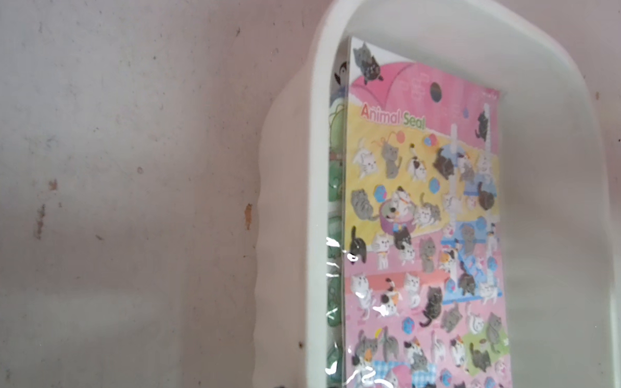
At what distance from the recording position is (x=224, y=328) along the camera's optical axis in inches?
5.19

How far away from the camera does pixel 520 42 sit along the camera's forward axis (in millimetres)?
159

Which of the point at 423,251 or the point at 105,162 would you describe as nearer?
the point at 105,162

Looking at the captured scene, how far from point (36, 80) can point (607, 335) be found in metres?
0.26

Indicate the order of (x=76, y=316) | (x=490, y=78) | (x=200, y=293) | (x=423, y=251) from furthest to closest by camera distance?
(x=490, y=78) > (x=423, y=251) > (x=200, y=293) > (x=76, y=316)

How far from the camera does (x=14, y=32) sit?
108 mm

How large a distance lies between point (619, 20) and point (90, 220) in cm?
49.7

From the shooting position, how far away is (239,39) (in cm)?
14.7

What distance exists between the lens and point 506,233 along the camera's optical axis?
0.653 feet

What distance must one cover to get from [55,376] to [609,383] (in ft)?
0.76

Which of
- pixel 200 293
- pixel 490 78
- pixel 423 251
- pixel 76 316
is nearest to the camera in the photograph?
pixel 76 316

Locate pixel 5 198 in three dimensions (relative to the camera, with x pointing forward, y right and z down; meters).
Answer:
(0.102, -0.091, 0.001)

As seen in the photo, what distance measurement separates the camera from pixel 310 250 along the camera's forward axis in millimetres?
86

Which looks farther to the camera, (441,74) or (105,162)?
(441,74)

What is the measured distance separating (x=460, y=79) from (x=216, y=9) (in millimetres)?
117

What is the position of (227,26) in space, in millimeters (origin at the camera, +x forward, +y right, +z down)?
(145, -34, -63)

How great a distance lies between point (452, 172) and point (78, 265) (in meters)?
0.16

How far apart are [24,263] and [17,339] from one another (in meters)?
0.02

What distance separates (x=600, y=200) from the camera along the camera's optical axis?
0.17 meters

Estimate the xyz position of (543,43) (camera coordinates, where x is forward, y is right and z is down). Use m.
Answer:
(0.159, 0.102, -0.061)

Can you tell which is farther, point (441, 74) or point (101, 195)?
point (441, 74)

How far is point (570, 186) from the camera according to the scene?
0.604 ft

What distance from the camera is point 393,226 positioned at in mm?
145
